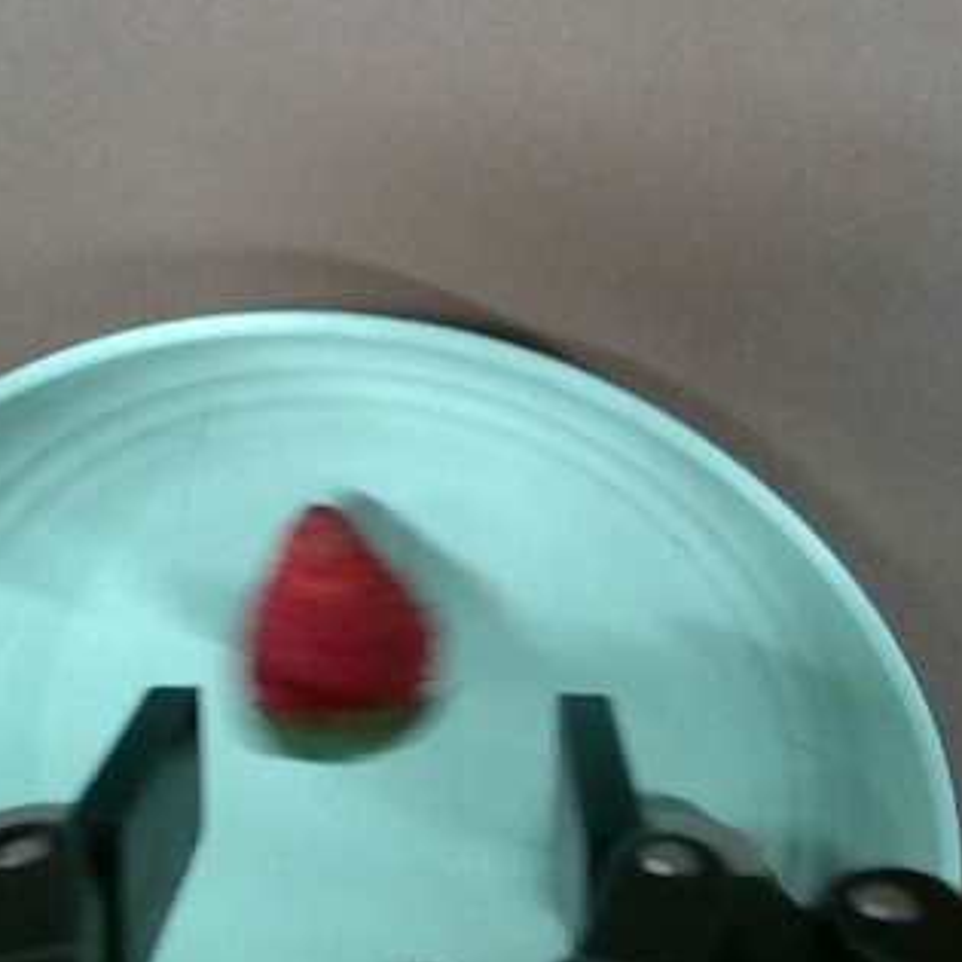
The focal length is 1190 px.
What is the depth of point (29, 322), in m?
0.20
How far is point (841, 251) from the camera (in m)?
0.18
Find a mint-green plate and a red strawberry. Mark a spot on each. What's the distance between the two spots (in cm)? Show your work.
Mint-green plate: pixel (56, 554), depth ≈ 20.2 cm
Red strawberry: pixel (340, 642), depth ≈ 18.4 cm
Gap in the image plane ≈ 5.1 cm
Depth gap = 20.2 − 18.4 = 1.8 cm
Total distance = √(gap in the image plane² + depth gap²) = √(5.1² + 1.8²) = 5.4 cm
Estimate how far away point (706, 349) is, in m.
0.19
